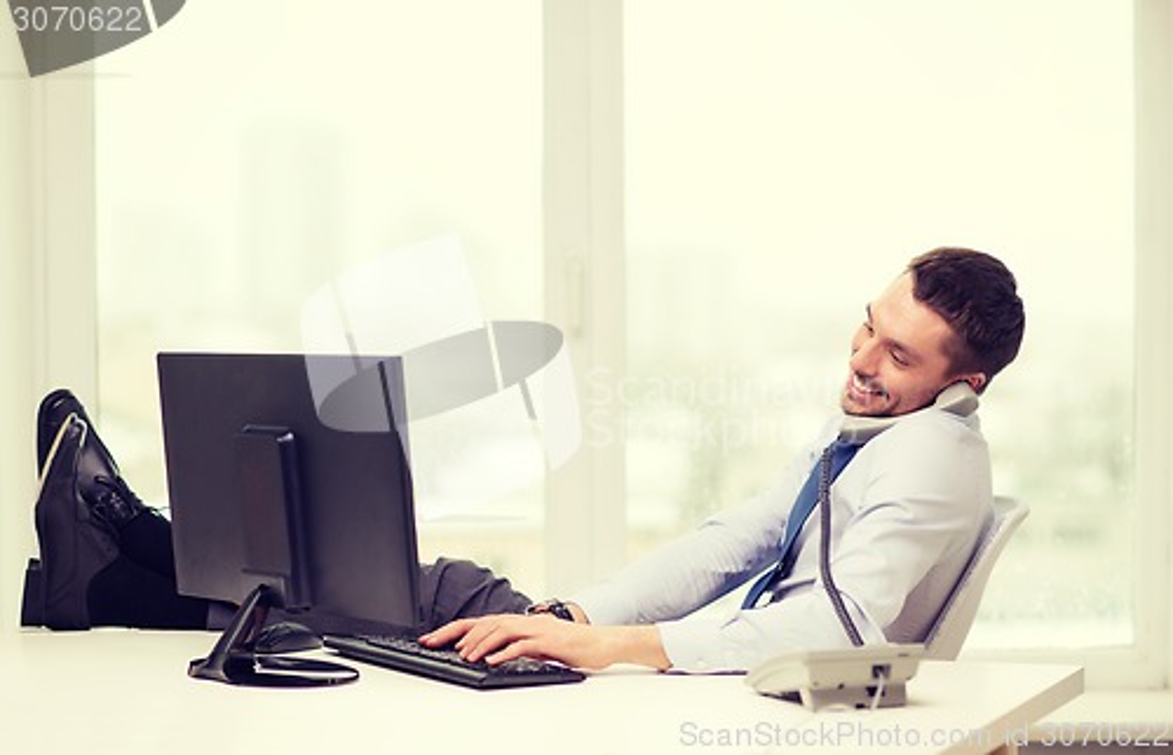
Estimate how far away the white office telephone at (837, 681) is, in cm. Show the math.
Opposite edges: (749, 684), (918, 669)
Real size parallel to the image plane ~ 17.7 cm
Size in pixels = sqrt((918 - 749)**2 + (684 - 669)**2) = 170 px
Focal length ~ 1810 px
Depth = focal length * real size / size in pixels = 1810 * 17.7 / 170 = 188.5 cm
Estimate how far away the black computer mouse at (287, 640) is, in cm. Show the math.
Opposite edges: (253, 646), (321, 638)
Real size parallel to the image plane ~ 9.0 cm
Size in pixels = sqrt((321 - 253)**2 + (646 - 638)**2) = 68 px
Depth = focal length * real size / size in pixels = 1810 * 9.0 / 68 = 239.6 cm
